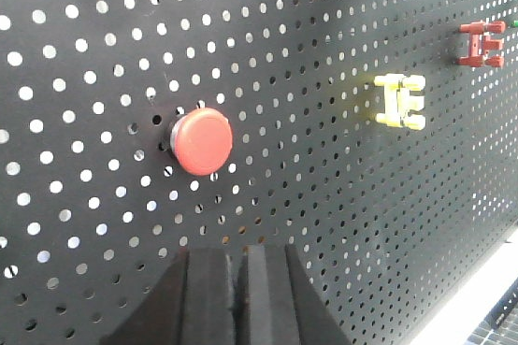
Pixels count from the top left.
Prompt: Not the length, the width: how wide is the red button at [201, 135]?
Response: 3.5 cm

